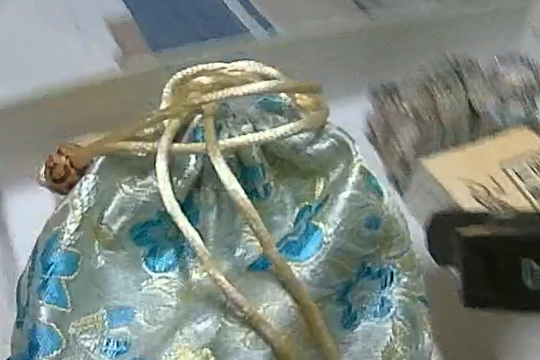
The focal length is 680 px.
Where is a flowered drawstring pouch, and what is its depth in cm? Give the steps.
Location: (222, 326)
Opposite edges: (14, 327), (424, 286)
Size in pixels = sqrt((424 - 14)^2 + (327 - 286)^2) = 412 px
Physical size: about 7.9 cm
Depth = focal length * physical size / size in pixels = 680 * 7.9 / 412 = 13.0 cm
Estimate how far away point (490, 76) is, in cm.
31.2
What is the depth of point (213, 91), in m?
0.133
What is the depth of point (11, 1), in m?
0.355
